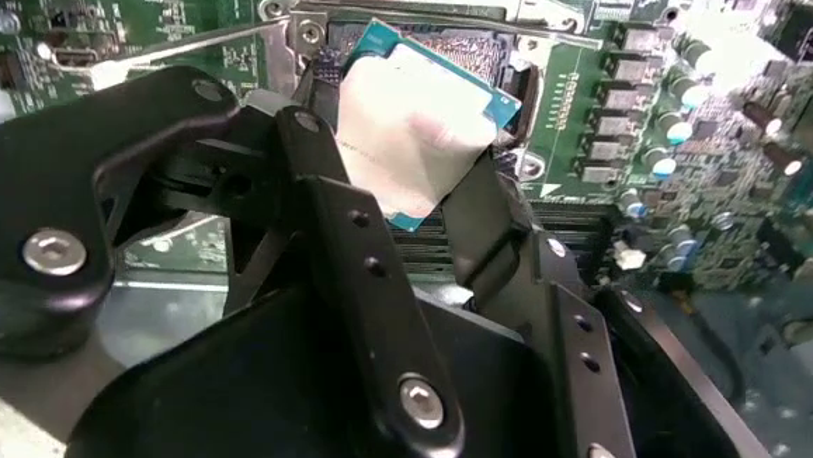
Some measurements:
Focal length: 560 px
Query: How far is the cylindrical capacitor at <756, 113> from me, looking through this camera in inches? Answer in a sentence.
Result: The depth is 7.4 inches.
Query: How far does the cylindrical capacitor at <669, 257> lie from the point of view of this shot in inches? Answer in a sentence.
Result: Its depth is about 8.9 inches.
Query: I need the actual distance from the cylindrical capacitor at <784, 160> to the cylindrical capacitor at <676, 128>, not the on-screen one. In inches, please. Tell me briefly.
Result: Best guess: 1.7 inches.
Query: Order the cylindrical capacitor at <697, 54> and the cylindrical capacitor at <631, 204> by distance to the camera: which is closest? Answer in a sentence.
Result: That would be the cylindrical capacitor at <697, 54>.
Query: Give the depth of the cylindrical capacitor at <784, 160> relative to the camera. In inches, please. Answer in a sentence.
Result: It's roughly 7.7 inches from the lens.
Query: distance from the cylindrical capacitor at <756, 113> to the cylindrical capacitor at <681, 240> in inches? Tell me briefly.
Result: approx 2.3 inches
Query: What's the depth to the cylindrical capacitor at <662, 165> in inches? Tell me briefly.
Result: 7.8 inches from the camera.
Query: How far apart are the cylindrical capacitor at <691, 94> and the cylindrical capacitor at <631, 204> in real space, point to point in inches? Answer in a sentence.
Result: I'd say 1.9 inches.
